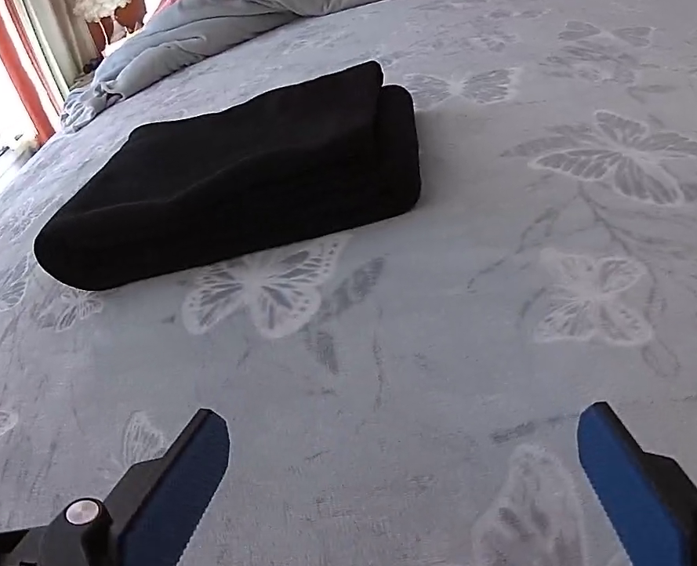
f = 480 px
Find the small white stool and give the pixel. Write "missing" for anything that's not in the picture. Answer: missing
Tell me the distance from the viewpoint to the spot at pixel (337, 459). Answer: around 19.9 cm
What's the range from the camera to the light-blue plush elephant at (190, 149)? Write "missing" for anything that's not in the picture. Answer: missing
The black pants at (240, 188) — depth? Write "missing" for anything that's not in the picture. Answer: around 30.6 cm
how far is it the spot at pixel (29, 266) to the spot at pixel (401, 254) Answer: around 41.2 cm
